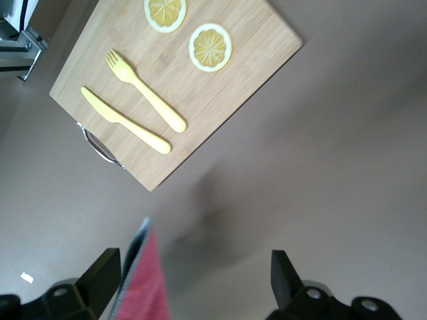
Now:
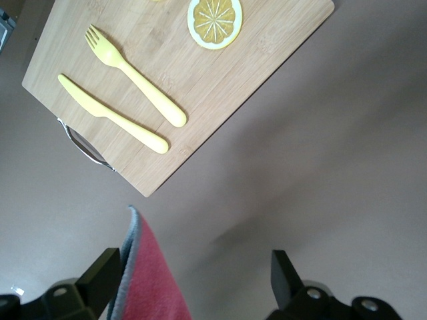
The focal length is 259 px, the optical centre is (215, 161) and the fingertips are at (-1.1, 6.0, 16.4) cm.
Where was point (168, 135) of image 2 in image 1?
[170, 139]
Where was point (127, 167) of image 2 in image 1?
[135, 165]
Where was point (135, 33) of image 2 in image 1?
[147, 57]
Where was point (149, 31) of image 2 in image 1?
[158, 55]
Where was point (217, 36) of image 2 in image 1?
[212, 61]
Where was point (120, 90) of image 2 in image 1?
[132, 101]
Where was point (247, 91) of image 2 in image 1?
[235, 104]
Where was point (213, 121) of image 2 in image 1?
[208, 128]
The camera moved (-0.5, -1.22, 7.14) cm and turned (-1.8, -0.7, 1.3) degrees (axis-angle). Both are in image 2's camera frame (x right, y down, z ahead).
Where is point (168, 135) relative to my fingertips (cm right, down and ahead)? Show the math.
Same point in image 1: (170, 139)
Lens distortion: small
Corrected for the turn = (170, 139) rotated by (1.8, 0.7, -1.3) degrees = (173, 132)
Disparity in x = 173 − 168 = 5 px, too small to triangulate
Depth ≈ 33.6 cm
Right of the camera = (x − centre x) × depth / focal length = (168 − 215) × 33.6 / 259 = -6.1 cm
Down from the camera = (y − centre y) × depth / focal length = (135 − 161) × 33.6 / 259 = -3.4 cm
From the fingertips = (right, down, depth) − fingertips = (-6.1, -3.4, 33.6) − (-1.1, 6.0, 16.4) = (-5.0, -9.4, 17.2) cm
Is that point where the fingertips would close? no
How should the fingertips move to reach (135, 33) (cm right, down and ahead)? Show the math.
Same point in image 1: (147, 57)
Lens distortion: small
Corrected for the turn = (147, 57) rotated by (1.8, 0.7, -1.3) degrees = (147, 49)
Disparity in y = 49 − 33 = 16 px
Pixels from centre = 49 − 161 = -112 px
Depth = (focal length × move down − pixels from centre × move ahead) / disparity = (259 × (-1.22) − (-112) × 7.14) / 16 = (-315.98 − (-799.68)) / 16 = 483.7 / 16 = 30.2 cm
Right of the camera = (x − centre x) × depth / focal length = (135 − 215) × 30.2 / 259 = -9.3 cm
Down from the camera = (y − centre y) × depth / focal length = (33 − 161) × 30.2 / 259 = -14.9 cm
From the fingertips = (right, down, depth) − fingertips = (-9.3, -14.9, 30.2) − (-1.1, 6.0, 16.4) = (-8.2, -20.9, 13.8) cm
Is that point where the fingertips would close? no
